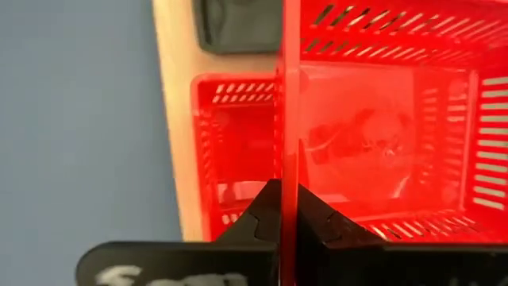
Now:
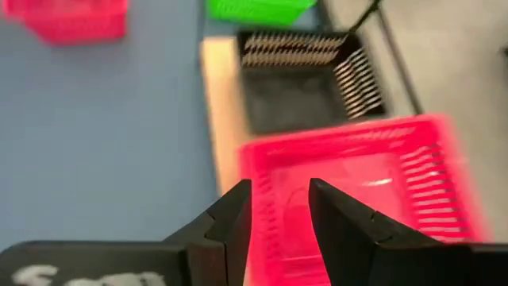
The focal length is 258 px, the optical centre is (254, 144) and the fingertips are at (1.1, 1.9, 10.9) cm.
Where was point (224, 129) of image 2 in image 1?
[176, 47]
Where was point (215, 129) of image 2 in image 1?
[163, 53]
